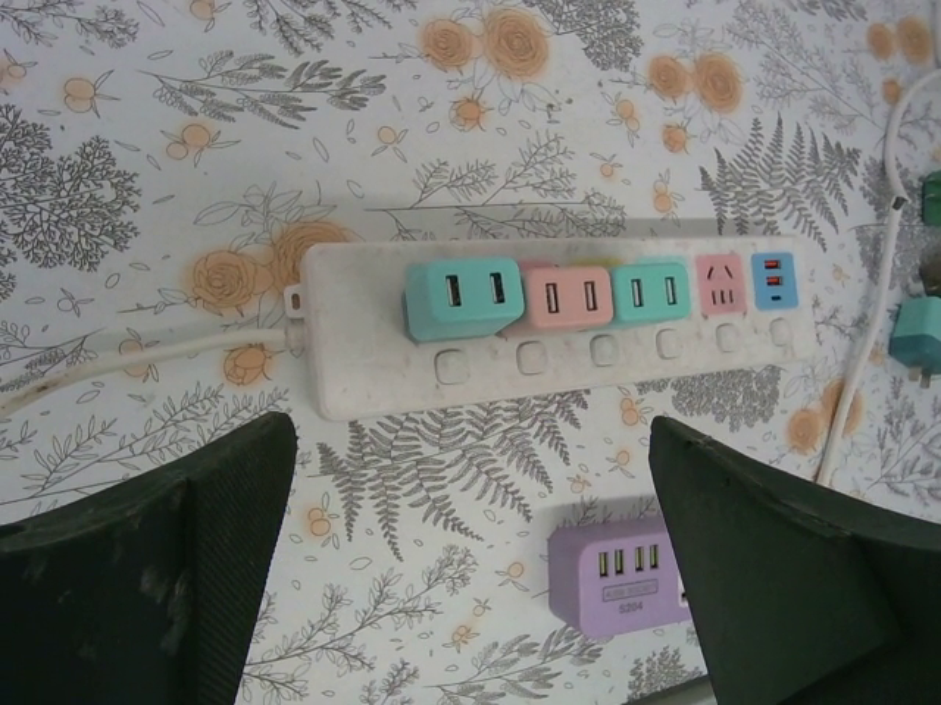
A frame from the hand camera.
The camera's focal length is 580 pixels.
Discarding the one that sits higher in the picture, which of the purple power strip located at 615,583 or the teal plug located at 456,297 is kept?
the purple power strip
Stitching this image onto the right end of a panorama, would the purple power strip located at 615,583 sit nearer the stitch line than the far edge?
no
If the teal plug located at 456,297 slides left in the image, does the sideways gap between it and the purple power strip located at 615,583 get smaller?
no
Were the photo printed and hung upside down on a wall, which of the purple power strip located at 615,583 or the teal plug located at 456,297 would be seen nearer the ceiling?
the purple power strip
